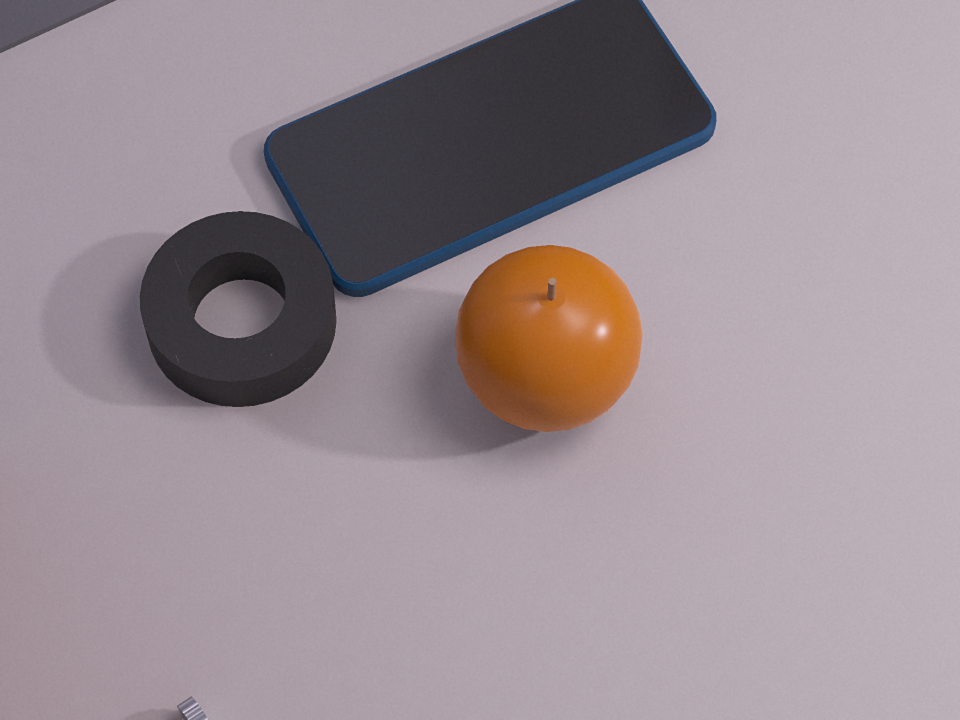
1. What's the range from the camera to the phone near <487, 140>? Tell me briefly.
The z-distance from the camera to the phone near <487, 140> is 0.765 metres.
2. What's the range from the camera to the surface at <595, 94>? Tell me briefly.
The z-distance from the camera to the surface at <595, 94> is 0.774 metres.
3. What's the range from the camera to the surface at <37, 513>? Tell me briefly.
The z-distance from the camera to the surface at <37, 513> is 0.711 metres.
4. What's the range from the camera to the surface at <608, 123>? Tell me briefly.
The z-distance from the camera to the surface at <608, 123> is 0.768 metres.
